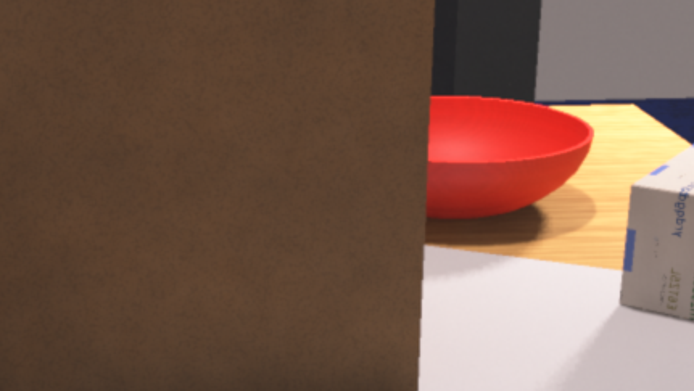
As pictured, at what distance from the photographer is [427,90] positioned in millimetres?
566

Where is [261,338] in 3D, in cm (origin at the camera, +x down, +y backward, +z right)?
(6.7, -58.1, -4.0)

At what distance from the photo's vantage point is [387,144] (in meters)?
0.57

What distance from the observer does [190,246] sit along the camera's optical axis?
559mm

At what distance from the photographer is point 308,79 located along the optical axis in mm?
551

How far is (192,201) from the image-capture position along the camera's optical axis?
1.816 feet

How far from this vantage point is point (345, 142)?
56.4cm

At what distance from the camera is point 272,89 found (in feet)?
1.80

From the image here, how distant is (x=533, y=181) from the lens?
83.0 centimetres

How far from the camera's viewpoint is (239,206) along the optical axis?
1.836 ft

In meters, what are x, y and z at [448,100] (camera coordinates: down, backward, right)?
(-0.073, -0.990, 0.078)
